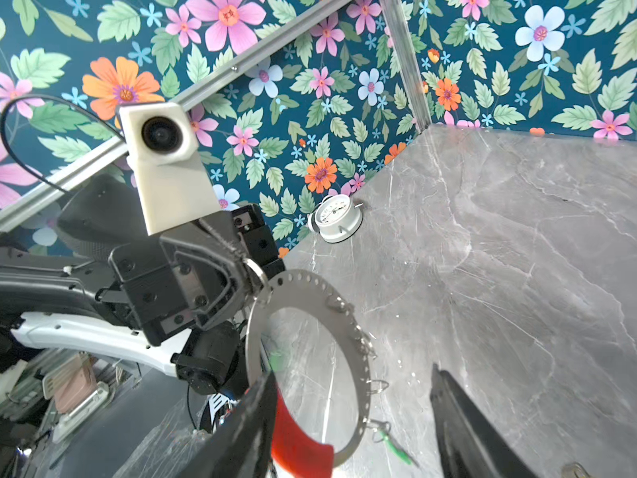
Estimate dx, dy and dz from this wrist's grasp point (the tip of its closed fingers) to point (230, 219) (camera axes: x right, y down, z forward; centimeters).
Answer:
(-6.8, -6.0, 9.1)

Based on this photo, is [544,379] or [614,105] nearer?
[544,379]

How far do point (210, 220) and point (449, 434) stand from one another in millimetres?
167

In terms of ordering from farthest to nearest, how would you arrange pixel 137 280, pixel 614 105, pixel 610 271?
1. pixel 614 105
2. pixel 610 271
3. pixel 137 280

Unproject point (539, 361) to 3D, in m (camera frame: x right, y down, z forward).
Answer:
(0.265, 0.139, 0.294)

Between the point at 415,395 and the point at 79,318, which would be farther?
the point at 79,318

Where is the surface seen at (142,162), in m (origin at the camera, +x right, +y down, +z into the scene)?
(-0.106, -0.044, 0.178)

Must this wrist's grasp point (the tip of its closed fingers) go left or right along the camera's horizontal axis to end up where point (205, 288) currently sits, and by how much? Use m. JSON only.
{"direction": "left", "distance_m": 0.081}

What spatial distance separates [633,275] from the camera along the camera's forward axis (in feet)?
0.949

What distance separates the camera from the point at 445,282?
0.426 metres

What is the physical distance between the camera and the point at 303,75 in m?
0.669

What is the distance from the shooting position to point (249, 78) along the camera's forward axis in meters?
0.627

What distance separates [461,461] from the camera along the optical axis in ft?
0.244

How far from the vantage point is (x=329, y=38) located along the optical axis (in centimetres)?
66.0

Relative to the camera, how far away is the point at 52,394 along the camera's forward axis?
738 millimetres

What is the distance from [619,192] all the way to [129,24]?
34.47 inches

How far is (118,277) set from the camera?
17.7 centimetres

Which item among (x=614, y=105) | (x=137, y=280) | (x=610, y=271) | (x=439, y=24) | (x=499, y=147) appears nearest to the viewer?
(x=137, y=280)

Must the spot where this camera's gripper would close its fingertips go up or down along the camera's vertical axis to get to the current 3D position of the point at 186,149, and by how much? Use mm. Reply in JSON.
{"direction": "up", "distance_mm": 102}

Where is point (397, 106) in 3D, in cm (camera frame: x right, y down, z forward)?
(25.3, -38.9, 80.3)

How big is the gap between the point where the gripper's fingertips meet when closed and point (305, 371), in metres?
0.406

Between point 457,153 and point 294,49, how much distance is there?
18.20 inches

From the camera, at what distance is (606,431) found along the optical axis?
232mm

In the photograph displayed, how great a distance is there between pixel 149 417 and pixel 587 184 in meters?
0.906

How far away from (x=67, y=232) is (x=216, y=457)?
242mm

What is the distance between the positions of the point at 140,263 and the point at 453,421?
184 mm

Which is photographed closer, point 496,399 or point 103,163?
point 496,399
